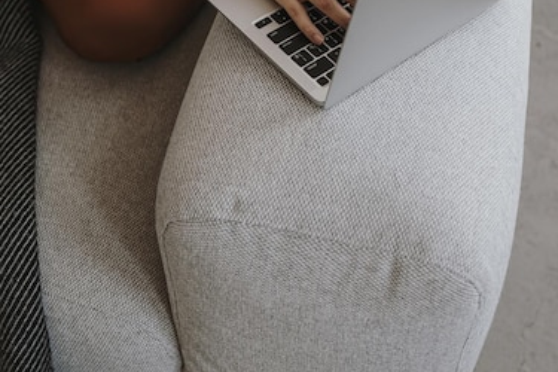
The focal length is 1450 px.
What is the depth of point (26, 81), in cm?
199.7
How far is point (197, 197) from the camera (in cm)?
172.7
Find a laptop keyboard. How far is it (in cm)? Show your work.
Position in the image: (301, 45)
Endpoints: (261, 17), (337, 58)
Size in the image = √((337 − 261)² + (58 − 17)²) = 86 px
Physical size ≈ 11.0 cm
Depth = focal length × physical size / size in the image = 1450 × 11.0 / 86 = 185.5 cm
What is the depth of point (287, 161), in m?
1.73
